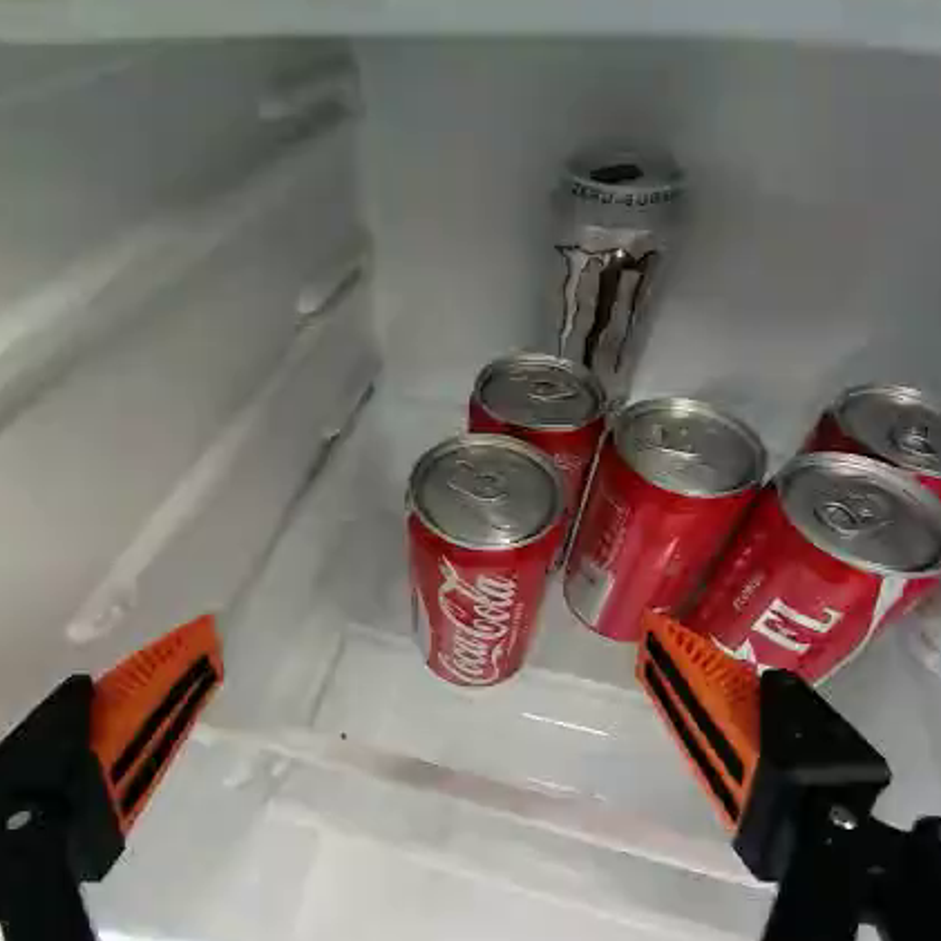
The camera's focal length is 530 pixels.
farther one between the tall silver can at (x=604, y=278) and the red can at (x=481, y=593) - The tall silver can.
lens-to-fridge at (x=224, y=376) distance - 226 millimeters.
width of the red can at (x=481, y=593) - 49 millimeters.
